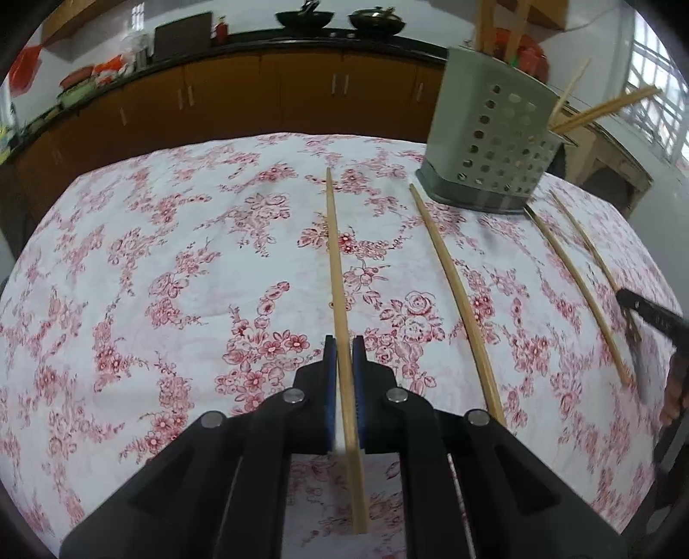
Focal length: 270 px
Depth estimate for the grey-green perforated utensil holder, please. Write "NOT_FOUND" for anything that's not in the picture.
Around 17.1 centimeters
